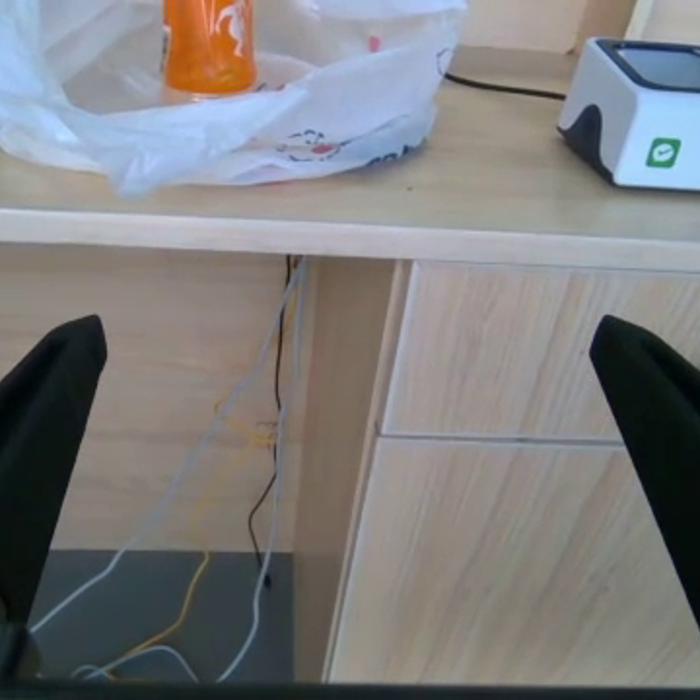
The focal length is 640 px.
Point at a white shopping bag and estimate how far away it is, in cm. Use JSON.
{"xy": [41, 109], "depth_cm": 30.0}
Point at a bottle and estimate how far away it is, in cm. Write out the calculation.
Position in the image: (222, 76)
Edge pixels: (166, 47), (253, 47)
Apparent size = 253 - 166 = 87 px
True size ≈ 6.1 cm
Depth = focal length · true size / apparent size = 640 · 6.1 / 87 = 44.9 cm
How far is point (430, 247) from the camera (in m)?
0.337
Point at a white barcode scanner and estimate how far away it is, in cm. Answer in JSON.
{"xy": [671, 119], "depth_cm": 37.5}
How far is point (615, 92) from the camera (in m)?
0.396
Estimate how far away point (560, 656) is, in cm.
60.9
